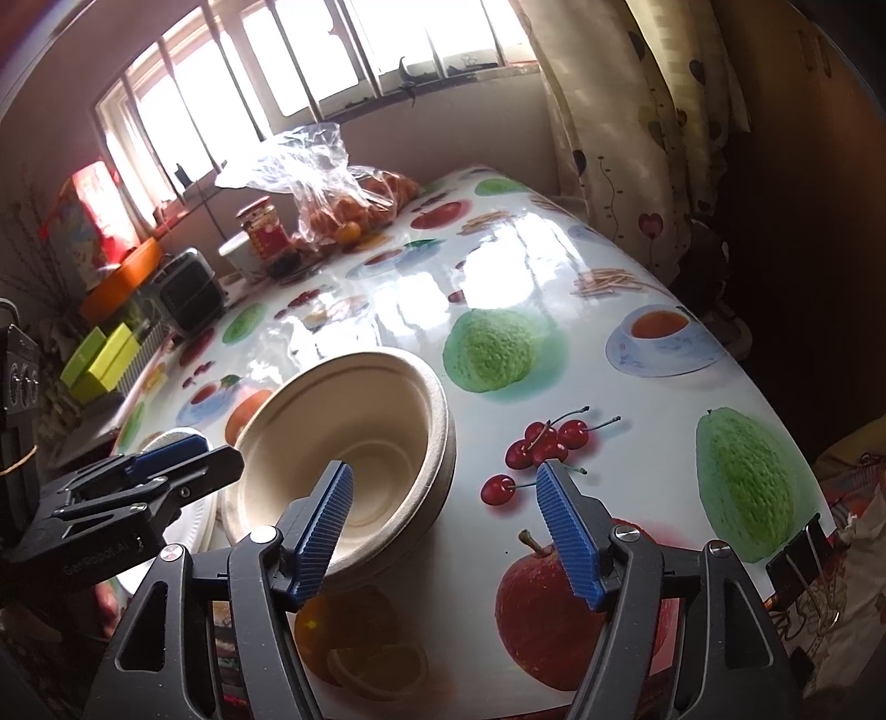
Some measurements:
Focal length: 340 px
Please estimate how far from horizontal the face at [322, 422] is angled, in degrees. 57
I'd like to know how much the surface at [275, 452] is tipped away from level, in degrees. 65
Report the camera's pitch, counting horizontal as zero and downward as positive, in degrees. 42
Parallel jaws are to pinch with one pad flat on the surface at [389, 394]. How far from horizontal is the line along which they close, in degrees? 35
